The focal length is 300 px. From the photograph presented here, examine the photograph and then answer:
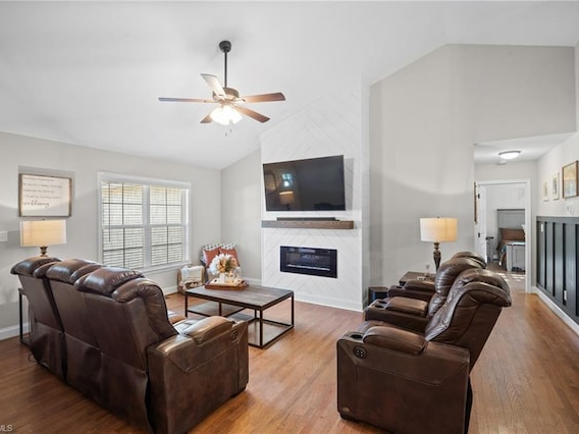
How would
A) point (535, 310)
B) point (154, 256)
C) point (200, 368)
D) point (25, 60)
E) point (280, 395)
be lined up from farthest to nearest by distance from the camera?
point (154, 256), point (535, 310), point (25, 60), point (280, 395), point (200, 368)

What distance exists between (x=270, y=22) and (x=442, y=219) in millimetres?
3016

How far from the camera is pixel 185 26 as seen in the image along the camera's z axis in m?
2.89

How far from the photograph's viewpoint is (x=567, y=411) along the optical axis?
6.92 feet

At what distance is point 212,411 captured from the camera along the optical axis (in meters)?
2.13

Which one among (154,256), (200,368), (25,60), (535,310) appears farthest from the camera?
(154,256)

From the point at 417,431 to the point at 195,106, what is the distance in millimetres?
4192

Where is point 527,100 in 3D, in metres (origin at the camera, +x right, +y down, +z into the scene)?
(3.12, -1.53, 3.84)

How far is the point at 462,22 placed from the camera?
369cm

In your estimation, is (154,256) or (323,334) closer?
(323,334)

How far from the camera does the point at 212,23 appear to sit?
2.92 metres

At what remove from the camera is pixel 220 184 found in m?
6.49

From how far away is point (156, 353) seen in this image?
70.7 inches

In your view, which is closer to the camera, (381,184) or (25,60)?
(25,60)

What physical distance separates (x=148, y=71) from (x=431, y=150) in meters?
3.88

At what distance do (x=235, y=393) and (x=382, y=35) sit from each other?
13.8 feet

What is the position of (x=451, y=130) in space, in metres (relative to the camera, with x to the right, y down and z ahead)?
(2.35, -1.25, 4.29)

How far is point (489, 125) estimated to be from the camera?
13.4 feet

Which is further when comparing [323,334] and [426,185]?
[426,185]

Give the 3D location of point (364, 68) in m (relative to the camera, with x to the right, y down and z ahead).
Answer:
(1.08, -2.14, 4.28)

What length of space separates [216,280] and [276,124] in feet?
9.27

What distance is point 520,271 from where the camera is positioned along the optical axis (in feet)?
22.5

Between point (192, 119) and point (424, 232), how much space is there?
358cm
